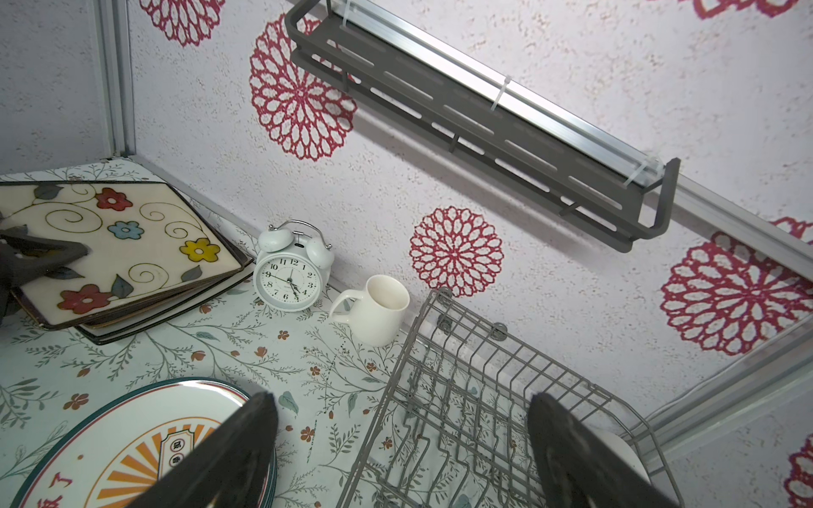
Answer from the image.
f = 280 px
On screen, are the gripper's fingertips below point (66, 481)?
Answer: No.
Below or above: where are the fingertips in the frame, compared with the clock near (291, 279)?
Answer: Below.
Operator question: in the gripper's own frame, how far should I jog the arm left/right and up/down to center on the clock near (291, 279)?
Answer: Left 18.0 cm; down 15.2 cm.
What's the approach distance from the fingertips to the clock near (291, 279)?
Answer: Approx. 31.7 cm.
